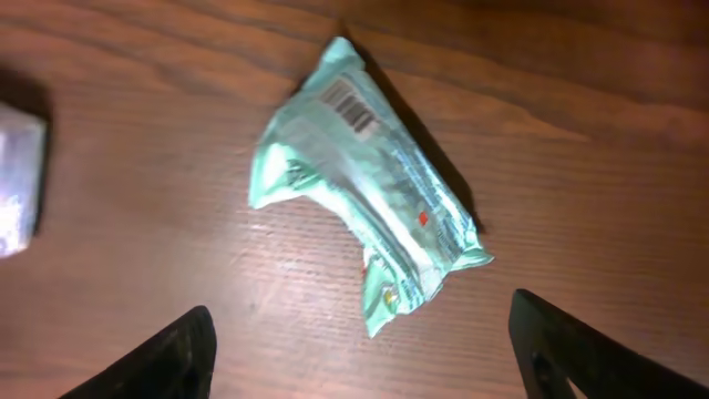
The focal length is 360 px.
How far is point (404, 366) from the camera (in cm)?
21.9
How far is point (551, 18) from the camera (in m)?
0.158
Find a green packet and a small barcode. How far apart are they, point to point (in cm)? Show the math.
Green packet: pixel (340, 156), depth ~ 14.2 cm
Small barcode: pixel (340, 98), depth ~ 14.7 cm
Offset in the image plane ~ 2.5 cm
Depth offset = 14.7 - 14.2 = 0.5 cm
Total distance = sqrt(offset in the image plane**2 + depth offset**2) = sqrt(2.5**2 + 0.5**2) = 2.5 cm
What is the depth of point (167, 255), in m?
0.198
